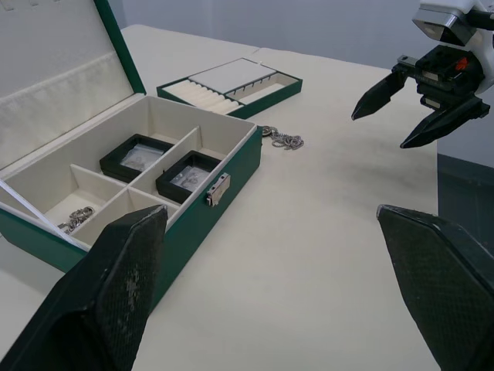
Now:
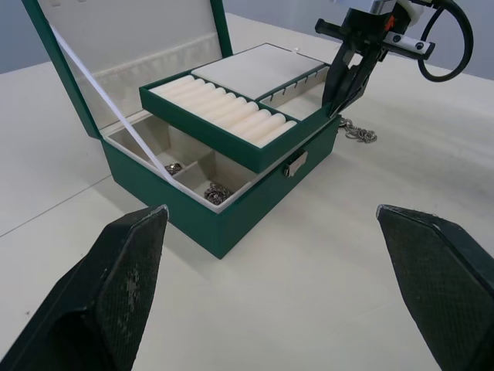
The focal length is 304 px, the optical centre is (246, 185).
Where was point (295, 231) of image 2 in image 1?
[229, 263]
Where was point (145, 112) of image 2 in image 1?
[37, 153]
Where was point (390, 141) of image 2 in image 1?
[317, 144]
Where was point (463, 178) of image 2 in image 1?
[389, 173]
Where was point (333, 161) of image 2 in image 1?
[262, 174]
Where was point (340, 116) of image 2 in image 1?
[261, 128]
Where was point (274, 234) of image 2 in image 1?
[207, 271]
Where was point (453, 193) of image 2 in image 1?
[382, 190]
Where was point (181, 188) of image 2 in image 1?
[82, 246]
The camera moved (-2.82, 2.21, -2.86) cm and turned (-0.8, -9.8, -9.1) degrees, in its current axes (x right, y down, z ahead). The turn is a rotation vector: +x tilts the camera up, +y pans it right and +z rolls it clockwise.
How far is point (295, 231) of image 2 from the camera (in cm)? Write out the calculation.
Same point in image 1: (229, 263)
Lens distortion: small
Without the rotation = (229, 263) rotated by (0.8, 9.8, 9.1) degrees = (269, 259)
Disparity in y = 259 - 231 = 28 px
Pixels from centre = 259 - 185 = 74 px
Depth = (focal length × move down - pixels from centre × move ahead) / disparity = (304 × 2.21 - 74 × (-2.86)) / 28 = (671.84 - (-211.64)) / 28 = 883.48 / 28 = 31.6 cm
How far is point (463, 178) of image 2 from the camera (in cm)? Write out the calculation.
Same point in image 1: (389, 173)
Lens distortion: small
Without the rotation = (389, 173) rotated by (0.8, 9.8, 9.1) degrees = (459, 197)
Disparity in y = 197 - 178 = 19 px
Pixels from centre = 197 - 185 = 12 px
Depth = (focal length × move down - pixels from centre × move ahead) / disparity = (304 × 2.21 - 12 × (-2.86)) / 19 = (671.84 - (-34.32)) / 19 = 706.16 / 19 = 37.2 cm
